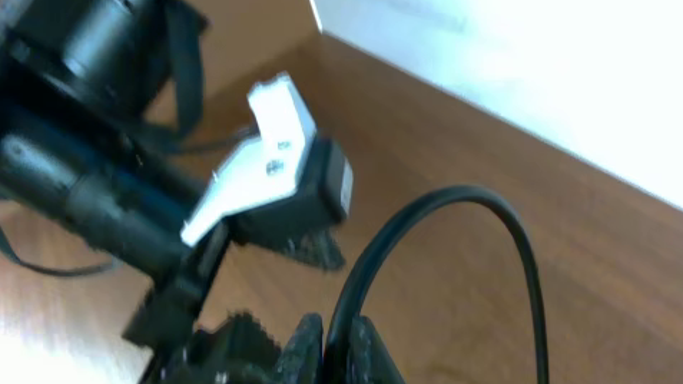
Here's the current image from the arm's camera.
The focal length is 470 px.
So which is further, the spot at pixel x=350, y=313 or the spot at pixel x=291, y=128?
the spot at pixel x=291, y=128
Estimate the camera's range to the spot at pixel x=139, y=73.
approx. 195 millimetres
I'd like to know which is nearer the camera: the spot at pixel x=415, y=123 or the spot at pixel x=577, y=93.
the spot at pixel x=577, y=93
Please compute the straight-line distance between the spot at pixel x=577, y=93 and the spot at pixel x=415, y=123.
approx. 233 millimetres
